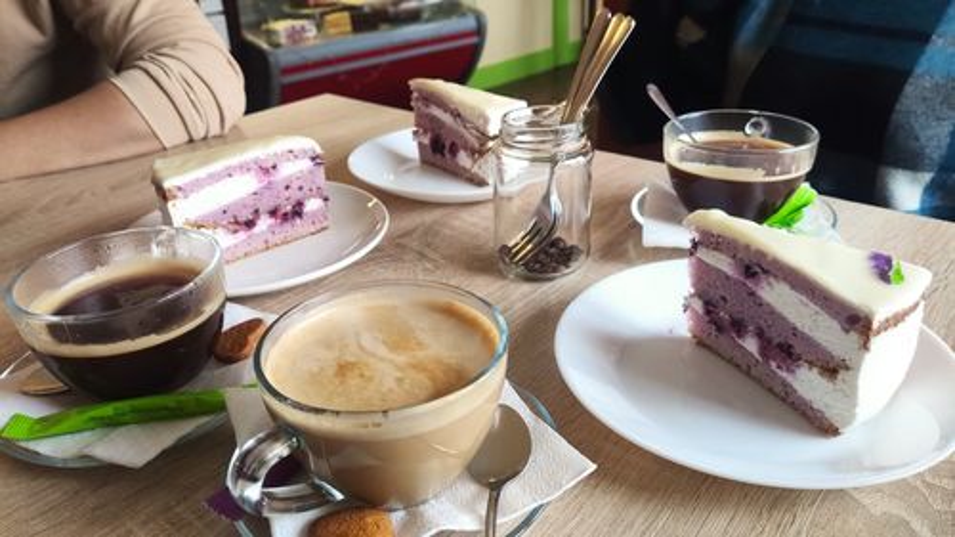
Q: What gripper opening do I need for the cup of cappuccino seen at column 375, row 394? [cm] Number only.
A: 9.2
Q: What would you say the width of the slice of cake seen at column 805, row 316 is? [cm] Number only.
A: 7.5
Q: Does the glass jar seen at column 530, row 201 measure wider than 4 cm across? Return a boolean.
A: true
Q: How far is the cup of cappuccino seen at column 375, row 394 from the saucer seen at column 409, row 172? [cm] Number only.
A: 35.7
